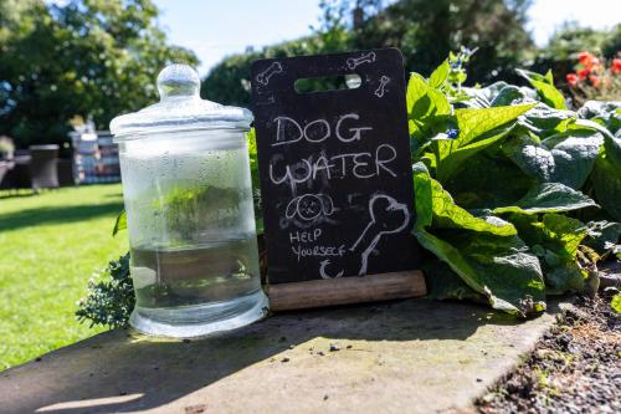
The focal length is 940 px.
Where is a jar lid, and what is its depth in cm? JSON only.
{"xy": [179, 110], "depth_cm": 96.1}
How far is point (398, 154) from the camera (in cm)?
100.8
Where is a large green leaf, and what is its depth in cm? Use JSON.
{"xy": [478, 249], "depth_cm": 99.3}
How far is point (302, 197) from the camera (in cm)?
100.1
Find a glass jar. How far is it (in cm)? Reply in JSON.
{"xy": [190, 211], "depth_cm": 96.8}
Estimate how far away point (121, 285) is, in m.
1.08
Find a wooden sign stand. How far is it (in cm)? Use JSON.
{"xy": [335, 180], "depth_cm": 100.5}
